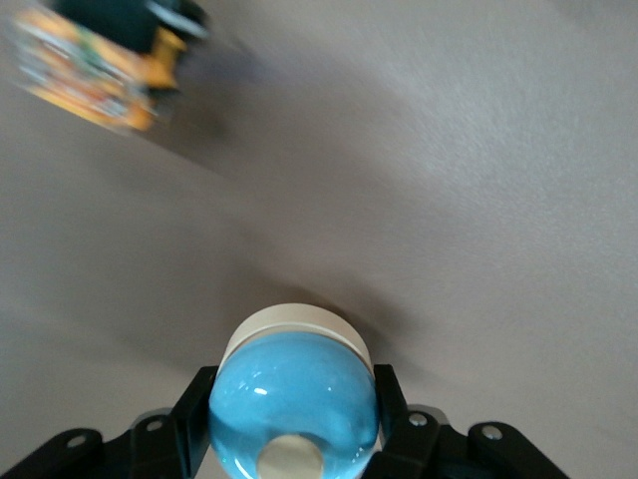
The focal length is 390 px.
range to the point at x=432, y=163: 0.138 meters
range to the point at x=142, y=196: 0.147 meters
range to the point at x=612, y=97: 0.129 meters
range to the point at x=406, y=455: 0.091 meters
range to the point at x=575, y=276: 0.148 meters
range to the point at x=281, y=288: 0.156 meters
